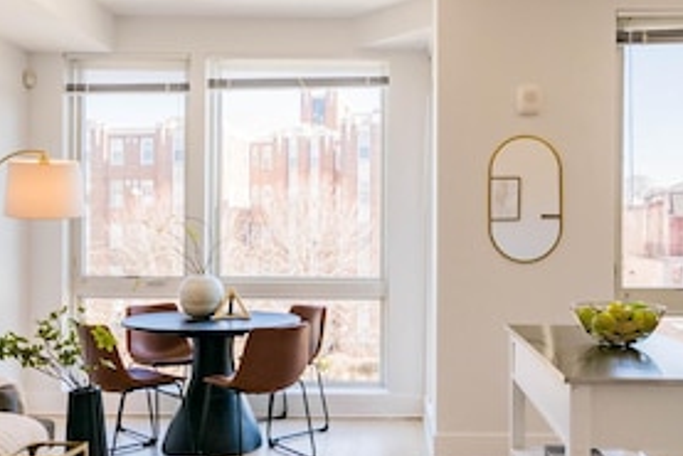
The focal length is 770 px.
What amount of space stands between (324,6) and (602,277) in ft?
8.09

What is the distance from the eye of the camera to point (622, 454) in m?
3.10

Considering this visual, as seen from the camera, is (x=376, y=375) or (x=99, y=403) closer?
(x=99, y=403)

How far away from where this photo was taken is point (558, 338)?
2.85m

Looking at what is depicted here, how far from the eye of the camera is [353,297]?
5418mm

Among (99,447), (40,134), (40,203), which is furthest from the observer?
(40,134)

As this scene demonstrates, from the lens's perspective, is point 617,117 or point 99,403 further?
point 617,117

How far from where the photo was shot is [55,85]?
5351 mm

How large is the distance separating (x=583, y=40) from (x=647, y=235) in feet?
3.82

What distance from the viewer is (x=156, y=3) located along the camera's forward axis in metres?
5.07

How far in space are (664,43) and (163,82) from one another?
10.6 feet

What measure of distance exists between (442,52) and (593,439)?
2682 mm

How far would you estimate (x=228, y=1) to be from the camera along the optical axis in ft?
16.4

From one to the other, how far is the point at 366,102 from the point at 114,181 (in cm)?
185

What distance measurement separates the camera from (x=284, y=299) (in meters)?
5.43

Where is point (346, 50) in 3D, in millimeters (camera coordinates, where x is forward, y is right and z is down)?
(5357, 31, -1240)

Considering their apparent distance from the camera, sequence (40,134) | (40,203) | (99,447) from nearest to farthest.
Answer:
(99,447) → (40,203) → (40,134)

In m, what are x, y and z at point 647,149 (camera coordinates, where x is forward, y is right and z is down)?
(4.44, 1.75, -0.46)

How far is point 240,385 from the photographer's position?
417 centimetres

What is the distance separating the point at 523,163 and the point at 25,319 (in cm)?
350

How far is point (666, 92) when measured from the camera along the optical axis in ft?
14.6

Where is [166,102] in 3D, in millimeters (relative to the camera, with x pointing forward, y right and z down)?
(5402, -1233, -888)

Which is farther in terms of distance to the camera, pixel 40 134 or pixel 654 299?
pixel 40 134
